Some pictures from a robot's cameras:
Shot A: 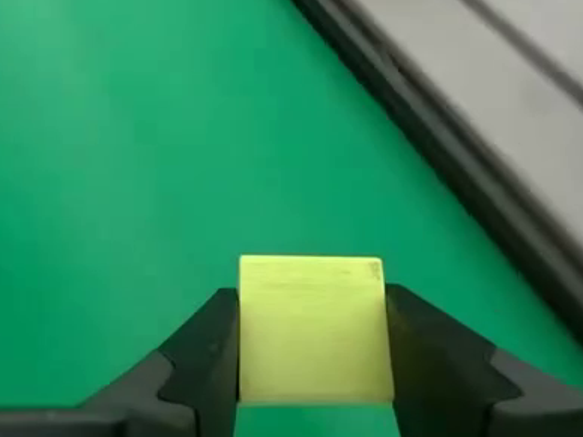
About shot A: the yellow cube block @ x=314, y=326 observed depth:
10 centimeters
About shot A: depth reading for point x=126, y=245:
20 centimeters
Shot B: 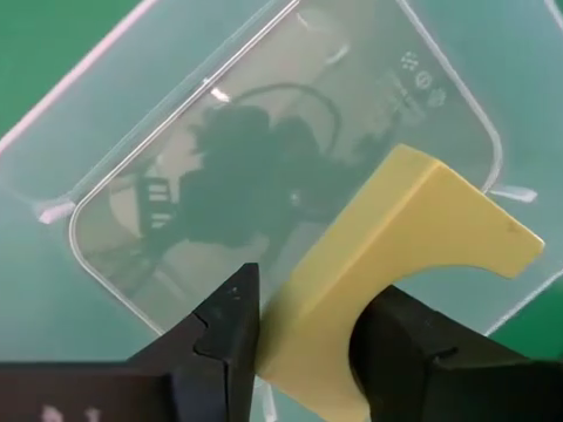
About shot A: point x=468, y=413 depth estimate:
7 centimeters
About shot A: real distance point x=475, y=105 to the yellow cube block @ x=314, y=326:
143 centimeters
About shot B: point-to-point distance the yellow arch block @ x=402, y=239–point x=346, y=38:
11 centimeters
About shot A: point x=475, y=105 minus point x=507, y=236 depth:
118 centimeters
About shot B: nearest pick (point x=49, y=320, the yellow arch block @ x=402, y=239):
the yellow arch block @ x=402, y=239
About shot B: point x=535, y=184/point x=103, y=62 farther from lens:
point x=535, y=184
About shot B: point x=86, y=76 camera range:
15 centimeters
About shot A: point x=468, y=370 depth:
7 centimeters
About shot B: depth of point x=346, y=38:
16 centimeters
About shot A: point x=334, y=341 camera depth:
10 centimeters
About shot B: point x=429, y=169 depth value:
7 centimeters
